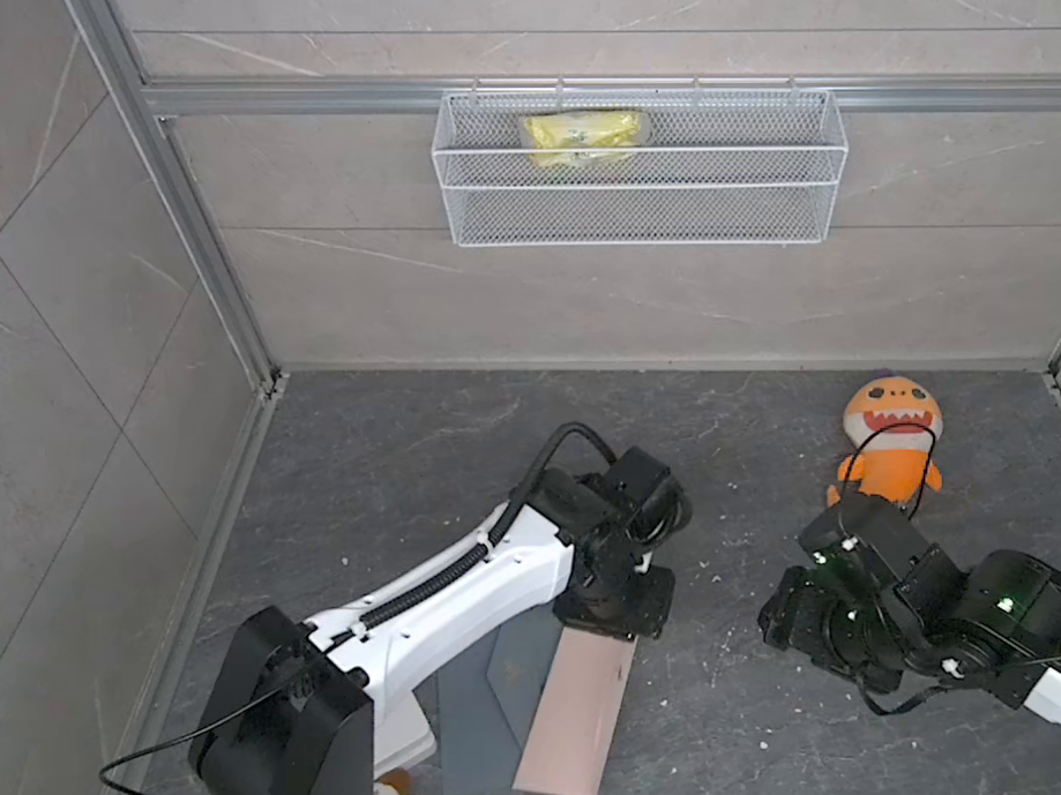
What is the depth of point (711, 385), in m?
1.22
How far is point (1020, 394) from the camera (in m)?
1.21
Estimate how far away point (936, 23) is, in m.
0.89
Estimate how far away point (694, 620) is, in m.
0.98
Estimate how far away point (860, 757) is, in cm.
87.7
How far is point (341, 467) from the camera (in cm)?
111.7
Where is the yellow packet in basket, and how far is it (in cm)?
(587, 141), 85.3 cm
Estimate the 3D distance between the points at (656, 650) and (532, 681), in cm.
14.4
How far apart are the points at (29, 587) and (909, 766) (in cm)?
88.9
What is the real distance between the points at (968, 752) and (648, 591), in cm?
40.7
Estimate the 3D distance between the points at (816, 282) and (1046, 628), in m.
0.76
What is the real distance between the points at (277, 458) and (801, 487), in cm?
70.5
